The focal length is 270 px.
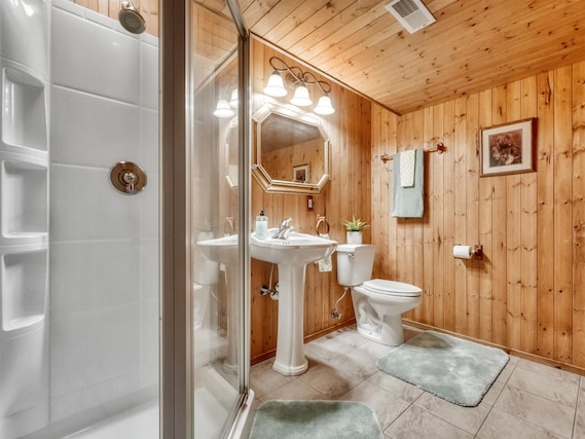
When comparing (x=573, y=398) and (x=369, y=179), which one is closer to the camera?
(x=573, y=398)

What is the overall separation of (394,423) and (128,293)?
1346 millimetres

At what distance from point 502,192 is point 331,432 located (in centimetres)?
202

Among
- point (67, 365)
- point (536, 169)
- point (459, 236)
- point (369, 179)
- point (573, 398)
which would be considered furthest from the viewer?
point (369, 179)

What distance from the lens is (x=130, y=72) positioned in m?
1.08

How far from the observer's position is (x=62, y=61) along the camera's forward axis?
0.95m

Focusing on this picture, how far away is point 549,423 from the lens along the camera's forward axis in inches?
49.9

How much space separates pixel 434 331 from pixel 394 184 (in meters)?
1.36

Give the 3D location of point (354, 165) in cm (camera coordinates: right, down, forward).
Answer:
(60, -53, 258)

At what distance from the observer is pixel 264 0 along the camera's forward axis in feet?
4.63

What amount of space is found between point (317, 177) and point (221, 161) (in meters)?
1.18

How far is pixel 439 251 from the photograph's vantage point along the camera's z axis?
233 cm

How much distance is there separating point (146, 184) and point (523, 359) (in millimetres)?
2643

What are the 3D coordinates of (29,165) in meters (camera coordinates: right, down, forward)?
(-0.81, -0.17, 0.85)

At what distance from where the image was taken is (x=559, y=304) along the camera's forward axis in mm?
1777

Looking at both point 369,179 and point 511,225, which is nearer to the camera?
point 511,225

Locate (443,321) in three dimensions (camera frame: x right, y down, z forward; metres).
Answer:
(1.32, 0.88, 2.31)

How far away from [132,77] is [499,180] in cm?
245

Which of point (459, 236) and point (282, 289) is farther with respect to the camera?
point (459, 236)

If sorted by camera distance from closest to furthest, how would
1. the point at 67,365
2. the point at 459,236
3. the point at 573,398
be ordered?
the point at 67,365 < the point at 573,398 < the point at 459,236

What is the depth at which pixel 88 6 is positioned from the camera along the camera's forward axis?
3.28 feet

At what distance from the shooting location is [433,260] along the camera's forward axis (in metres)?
2.36

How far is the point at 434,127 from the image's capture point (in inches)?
93.7
